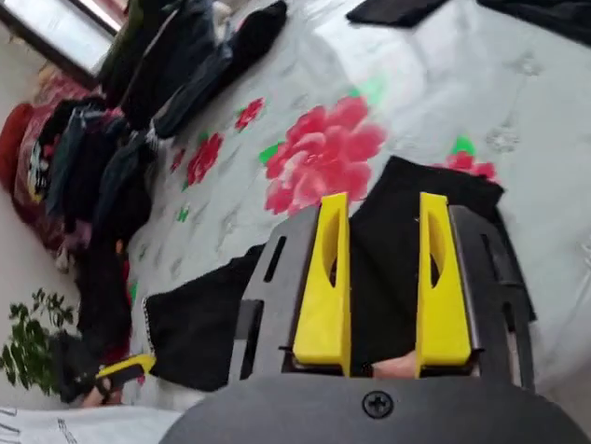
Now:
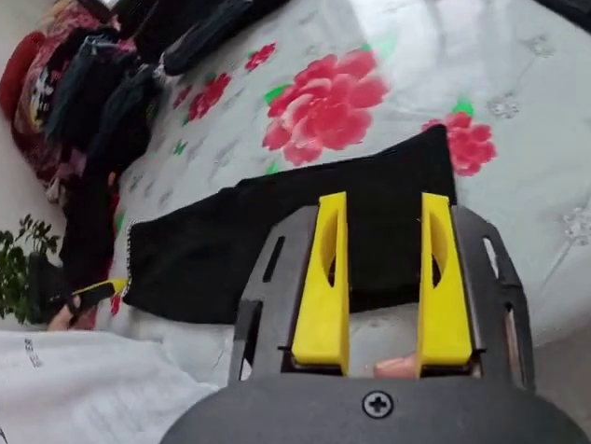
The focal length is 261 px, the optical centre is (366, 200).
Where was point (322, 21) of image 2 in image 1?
[304, 70]
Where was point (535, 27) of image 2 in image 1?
[518, 45]
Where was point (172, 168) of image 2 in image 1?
[179, 236]
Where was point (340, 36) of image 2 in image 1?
[325, 85]
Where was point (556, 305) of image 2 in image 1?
[587, 332]
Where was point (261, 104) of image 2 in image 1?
[258, 165]
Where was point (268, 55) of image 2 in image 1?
[257, 111]
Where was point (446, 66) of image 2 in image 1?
[436, 104]
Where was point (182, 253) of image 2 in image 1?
[201, 326]
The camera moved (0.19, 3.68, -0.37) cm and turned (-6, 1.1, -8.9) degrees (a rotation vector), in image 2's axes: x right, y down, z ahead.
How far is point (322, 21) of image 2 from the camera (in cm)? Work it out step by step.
Same point in image 1: (304, 70)
Lens distortion: too large to triangulate
Estimated depth ≈ 50.5 cm
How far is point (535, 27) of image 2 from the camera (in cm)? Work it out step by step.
Same point in image 1: (518, 45)
Lens distortion: too large to triangulate
Estimated depth ≈ 30.0 cm
